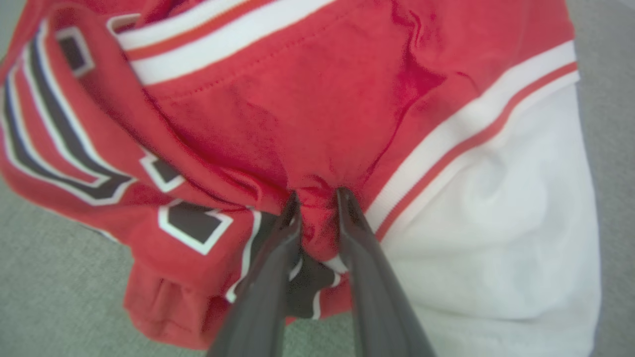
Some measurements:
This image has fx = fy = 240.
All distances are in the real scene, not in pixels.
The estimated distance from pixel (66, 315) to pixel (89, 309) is 1.1 cm.
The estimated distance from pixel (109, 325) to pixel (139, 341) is 1.4 cm.
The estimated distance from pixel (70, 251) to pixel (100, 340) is 3.8 cm.
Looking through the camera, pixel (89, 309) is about 9.0 cm away.
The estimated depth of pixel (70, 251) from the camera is 9.3 cm.
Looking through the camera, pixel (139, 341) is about 8.8 cm away.
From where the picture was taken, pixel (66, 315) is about 8.9 cm away.
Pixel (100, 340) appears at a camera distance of 8.8 cm.
